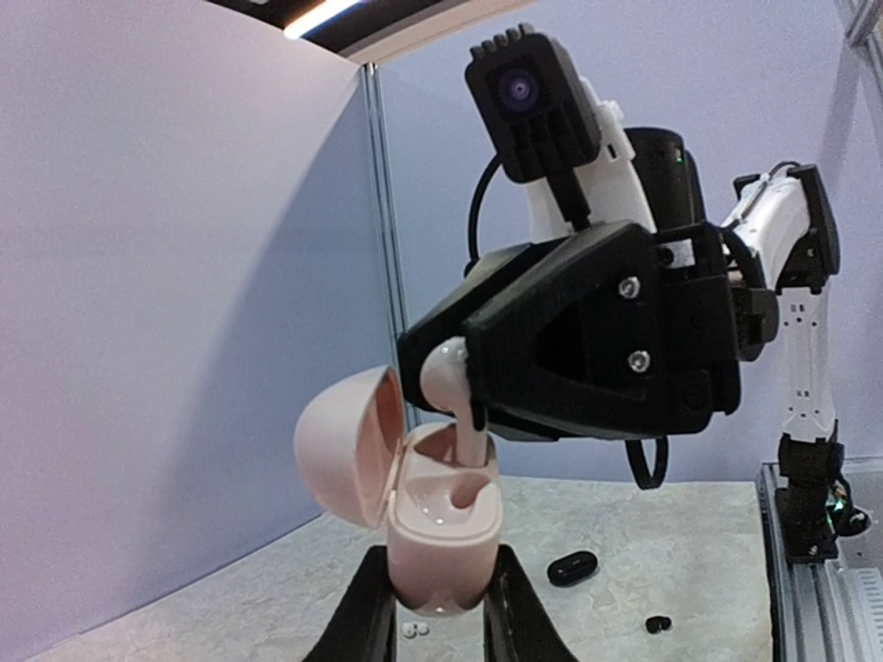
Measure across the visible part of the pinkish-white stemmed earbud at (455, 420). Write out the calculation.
Physical size ≈ 2.5 cm
Opposite edges: (438, 347), (466, 465)
Size in the image = √((466 - 438)² + (465 - 347)²) = 121 px
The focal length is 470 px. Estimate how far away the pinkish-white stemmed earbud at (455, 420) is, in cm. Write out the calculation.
Distance = focal length · physical size / size in the image = 470 · 2.5 / 121 = 9.7 cm
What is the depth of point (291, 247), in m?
0.806
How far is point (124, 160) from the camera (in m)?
0.532
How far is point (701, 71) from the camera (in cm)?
64.1
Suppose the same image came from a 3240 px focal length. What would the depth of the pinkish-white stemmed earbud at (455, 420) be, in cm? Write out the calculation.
Distance = focal length · physical size / size in the image = 3240 · 2.5 / 121 = 66.9 cm
